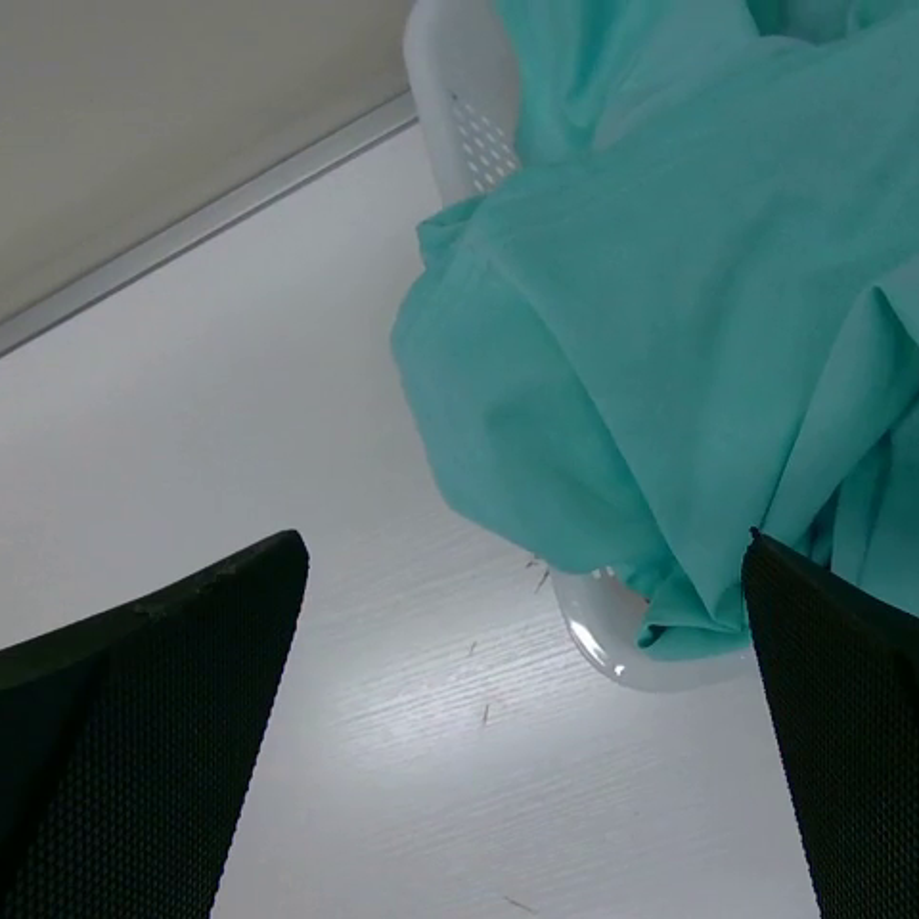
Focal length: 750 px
> If the teal cloth at [728, 314] were nudged away from the picture's centre line, which way would it travel, left or right?
right
> If an object sitting exactly at the photo's centre swapped places with the teal cloth at [728, 314], which way would the teal cloth at [728, 314] move, left or right?
left
